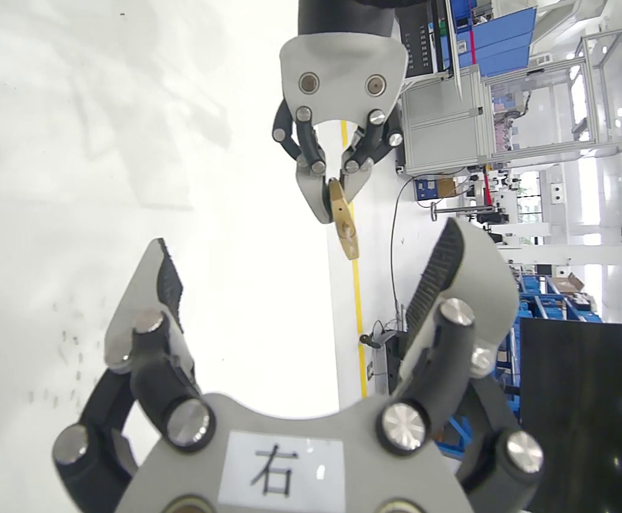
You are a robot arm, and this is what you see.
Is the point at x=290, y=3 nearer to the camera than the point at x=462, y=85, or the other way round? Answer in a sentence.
In the comparison between the point at x=462, y=85 and the point at x=290, y=3, the closer to the camera is the point at x=290, y=3.
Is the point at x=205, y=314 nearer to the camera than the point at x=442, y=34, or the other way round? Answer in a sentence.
In the comparison between the point at x=442, y=34 and the point at x=205, y=314, the closer to the camera is the point at x=205, y=314.
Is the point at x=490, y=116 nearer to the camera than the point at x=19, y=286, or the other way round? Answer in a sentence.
In the comparison between the point at x=19, y=286 and the point at x=490, y=116, the closer to the camera is the point at x=19, y=286.
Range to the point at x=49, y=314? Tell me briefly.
The point at x=49, y=314 sits 209 millimetres from the camera.
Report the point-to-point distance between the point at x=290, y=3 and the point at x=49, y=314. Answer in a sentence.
As the crow flies, the point at x=290, y=3 to the point at x=49, y=314 is 564 millimetres.
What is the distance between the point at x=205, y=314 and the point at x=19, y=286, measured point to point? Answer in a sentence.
The segment joining the point at x=205, y=314 and the point at x=19, y=286 has a length of 178 millimetres.
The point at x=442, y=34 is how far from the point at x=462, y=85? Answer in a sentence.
The 3D distance between the point at x=462, y=85 and the point at x=442, y=34 comes to 555 millimetres.
